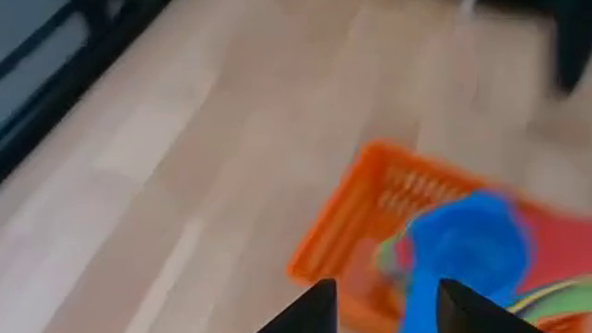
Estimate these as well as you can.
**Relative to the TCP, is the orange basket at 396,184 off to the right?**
Yes.

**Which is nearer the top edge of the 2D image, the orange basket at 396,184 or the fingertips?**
The orange basket at 396,184.

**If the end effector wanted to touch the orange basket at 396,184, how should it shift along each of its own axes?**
Right by 1.0 inches, down by 1.0 inches, forward by 7.6 inches.

